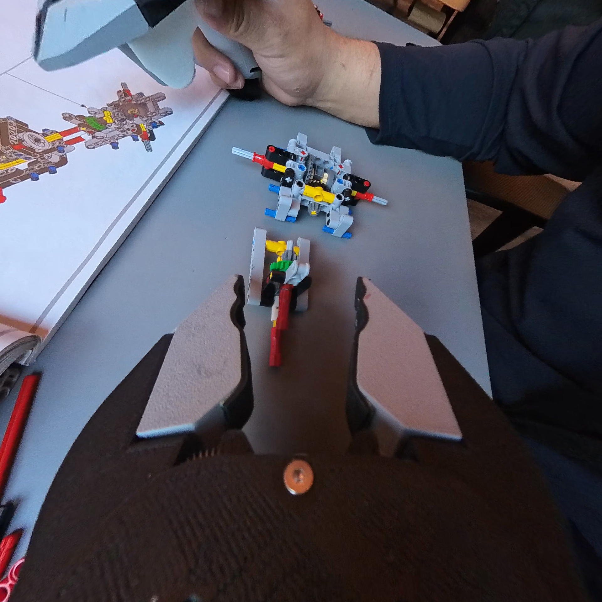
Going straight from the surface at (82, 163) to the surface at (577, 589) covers 26.4cm.
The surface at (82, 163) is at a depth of 16.6cm.
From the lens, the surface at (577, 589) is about 4.1cm away.
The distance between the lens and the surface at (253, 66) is 21.9cm.
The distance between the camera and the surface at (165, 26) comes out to 15.0cm.
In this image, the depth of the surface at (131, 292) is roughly 15.0cm.
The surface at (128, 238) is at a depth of 16.1cm.
